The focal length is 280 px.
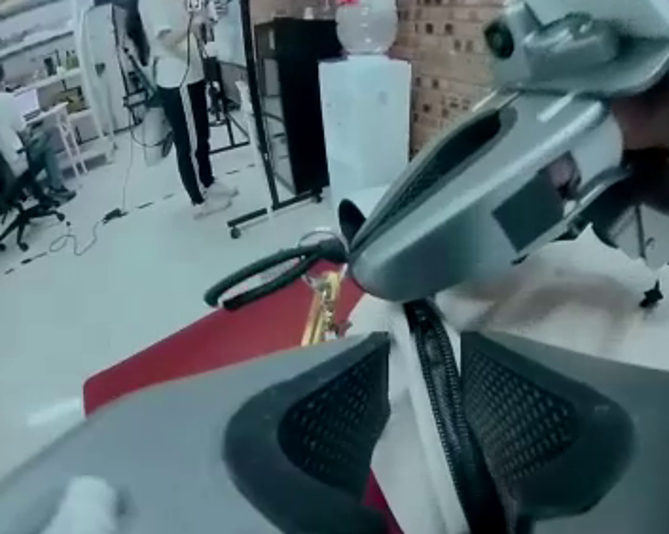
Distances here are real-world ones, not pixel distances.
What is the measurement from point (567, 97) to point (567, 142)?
21mm

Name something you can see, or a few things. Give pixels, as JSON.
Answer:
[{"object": "black zip band", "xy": [452, 428]}]

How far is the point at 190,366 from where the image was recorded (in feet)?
0.757

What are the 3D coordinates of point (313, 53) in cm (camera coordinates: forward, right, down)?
(127.2, -17.2, -109.5)

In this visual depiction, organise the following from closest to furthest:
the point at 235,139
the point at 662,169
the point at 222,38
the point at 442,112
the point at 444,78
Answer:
the point at 662,169
the point at 444,78
the point at 442,112
the point at 222,38
the point at 235,139

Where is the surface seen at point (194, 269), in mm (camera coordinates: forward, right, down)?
(1483, -707, 33)

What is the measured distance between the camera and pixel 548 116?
72mm

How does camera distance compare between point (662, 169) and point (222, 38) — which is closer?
point (662, 169)

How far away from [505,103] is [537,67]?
0.071ft

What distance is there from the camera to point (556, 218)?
0.081 m

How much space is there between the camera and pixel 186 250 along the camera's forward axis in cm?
159.1

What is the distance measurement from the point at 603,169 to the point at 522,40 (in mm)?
68

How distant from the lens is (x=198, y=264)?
4.945ft

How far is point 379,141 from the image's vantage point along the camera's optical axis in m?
1.083

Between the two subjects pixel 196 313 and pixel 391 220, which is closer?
pixel 391 220

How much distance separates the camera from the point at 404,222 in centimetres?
10.7

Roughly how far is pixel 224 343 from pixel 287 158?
1.611m

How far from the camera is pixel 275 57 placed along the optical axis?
1.258m
